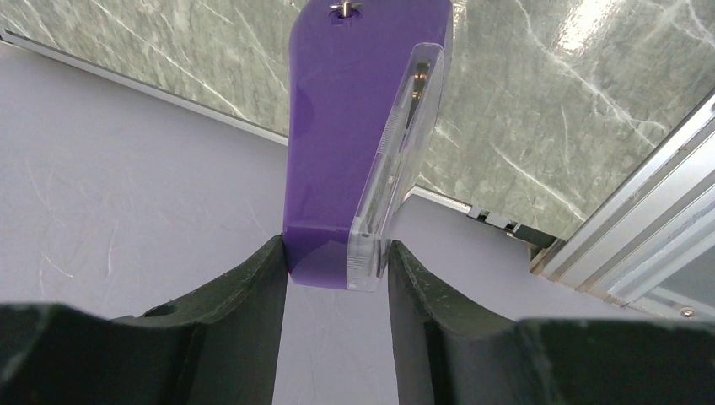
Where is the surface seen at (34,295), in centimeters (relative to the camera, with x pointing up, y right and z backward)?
(-6.4, -22.7, -25.4)

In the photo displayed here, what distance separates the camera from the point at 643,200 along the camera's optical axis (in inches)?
11.38

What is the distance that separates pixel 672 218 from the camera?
0.291 meters

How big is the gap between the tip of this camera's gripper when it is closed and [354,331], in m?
0.157

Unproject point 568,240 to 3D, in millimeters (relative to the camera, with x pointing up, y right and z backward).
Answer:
(-33, 199, -339)

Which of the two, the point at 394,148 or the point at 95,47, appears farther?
the point at 95,47

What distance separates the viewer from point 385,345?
0.921 ft

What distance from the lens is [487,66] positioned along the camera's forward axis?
0.875ft

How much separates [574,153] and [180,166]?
0.360 meters

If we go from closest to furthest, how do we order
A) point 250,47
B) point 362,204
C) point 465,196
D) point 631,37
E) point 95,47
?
point 362,204 → point 631,37 → point 250,47 → point 465,196 → point 95,47

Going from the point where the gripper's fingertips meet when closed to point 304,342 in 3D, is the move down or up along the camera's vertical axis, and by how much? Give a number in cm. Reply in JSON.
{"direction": "down", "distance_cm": 8.5}

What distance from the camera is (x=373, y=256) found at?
0.428 feet

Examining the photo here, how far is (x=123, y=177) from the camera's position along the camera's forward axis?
343mm

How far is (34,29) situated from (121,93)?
97 millimetres

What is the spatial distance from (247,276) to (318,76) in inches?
3.53

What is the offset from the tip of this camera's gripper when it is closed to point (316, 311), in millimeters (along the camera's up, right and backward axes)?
(-67, -26, -139)

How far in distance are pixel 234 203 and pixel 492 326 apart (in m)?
0.314

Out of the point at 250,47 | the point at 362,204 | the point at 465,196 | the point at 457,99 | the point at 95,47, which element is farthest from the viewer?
the point at 95,47

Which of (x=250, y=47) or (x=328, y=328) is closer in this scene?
(x=328, y=328)

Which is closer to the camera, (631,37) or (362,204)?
(362,204)

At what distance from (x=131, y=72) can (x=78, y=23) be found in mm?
63

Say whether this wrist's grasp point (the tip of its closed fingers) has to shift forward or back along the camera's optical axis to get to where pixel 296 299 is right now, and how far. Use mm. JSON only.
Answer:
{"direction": "forward", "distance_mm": 143}

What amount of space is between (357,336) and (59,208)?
0.273m

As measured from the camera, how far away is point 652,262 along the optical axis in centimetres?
32.1

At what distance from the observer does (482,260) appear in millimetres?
366

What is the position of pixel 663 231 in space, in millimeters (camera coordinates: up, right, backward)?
(-22, 255, -299)

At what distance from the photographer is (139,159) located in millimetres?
363
